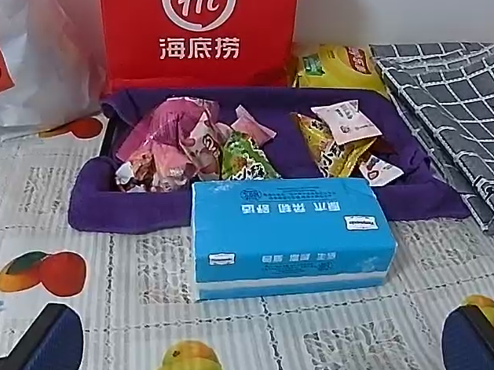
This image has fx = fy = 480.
### Someone says the blue tissue pack is farther from the camera than the yellow packet at (x=338, y=68). Are they right?
no

### If a hook dragged the purple fabric tray at (x=107, y=202) horizontally until it reached the nearer side edge of the picture, would it move right or left?
left

### Towing the yellow packet at (x=338, y=68) and the blue tissue pack away from the lens together, is the blue tissue pack the trailing one?
yes

